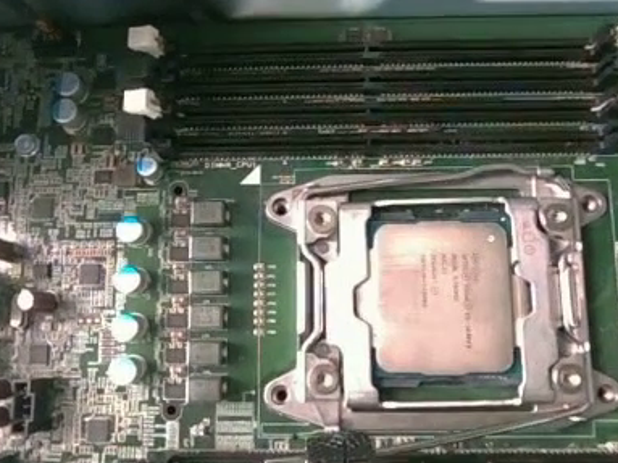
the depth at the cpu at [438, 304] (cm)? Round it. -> Looks like 18 centimeters.
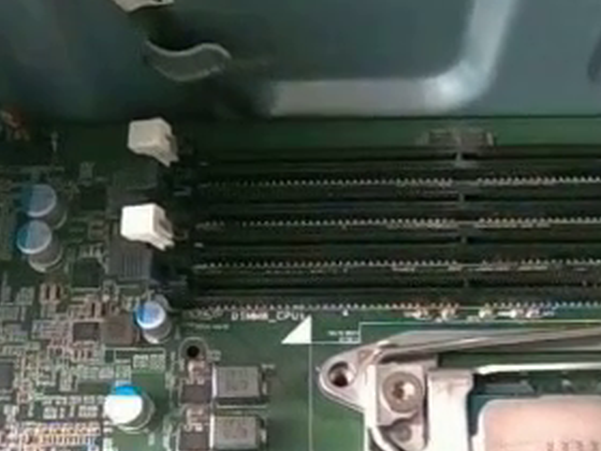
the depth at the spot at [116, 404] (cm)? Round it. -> Looks like 17 centimeters.
